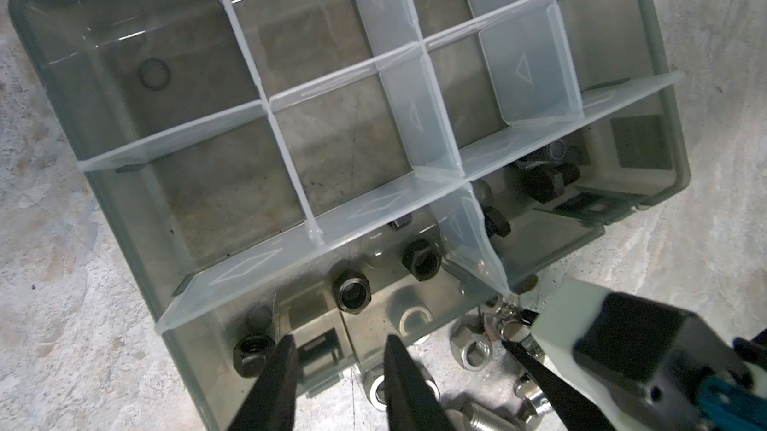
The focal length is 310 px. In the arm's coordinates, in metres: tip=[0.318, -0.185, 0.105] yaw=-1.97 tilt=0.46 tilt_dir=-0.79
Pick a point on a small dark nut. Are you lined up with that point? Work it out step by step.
Small dark nut: pixel (252, 349)
Where the gripper would land: (306, 255)
Gap right in the picture ≈ -0.031 m
Gap up in the picture ≈ -0.044 m
Picture right, in the arm's axes = (cos(yaw), sin(yaw)) = (cos(-1.97), sin(-1.97)) = (-0.389, -0.921)
Picture up, in the arm's axes = (-sin(yaw), cos(yaw)) = (0.921, -0.389)
Move = gap right × picture right + gap up × picture up = -0.031 × (-0.389, -0.921) + (-0.044) × (0.921, -0.389) = (-0.028, 0.046) m
Target = tip + move = (0.318, -0.185) + (-0.028, 0.046) = (0.290, -0.139) m
Distance to move = √((-0.028)² + 0.046²) = 0.054 m
Lined up (within 0.02 m)? 0.054 ≥ 0.02, so no
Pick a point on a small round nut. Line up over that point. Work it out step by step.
Small round nut: pixel (471, 345)
Where the gripper would land: (306, 255)
Gap right in the picture ≈ 0.111 m
Gap up in the picture ≈ -0.065 m
Picture right, in the arm's axes = (cos(yaw), sin(yaw)) = (cos(-1.97), sin(-1.97)) = (-0.389, -0.921)
Picture up, in the arm's axes = (-sin(yaw), cos(yaw)) = (0.921, -0.389)
Move = gap right × picture right + gap up × picture up = 0.111 × (-0.389, -0.921) + (-0.065) × (0.921, -0.389) = (-0.103, -0.077) m
Target = tip + move = (0.318, -0.185) + (-0.103, -0.077) = (0.215, -0.262) m
Distance to move = √((-0.103)² + (-0.077)²) = 0.129 m
Already lined up (within 0.02 m)? 0.129 ≥ 0.02, so no
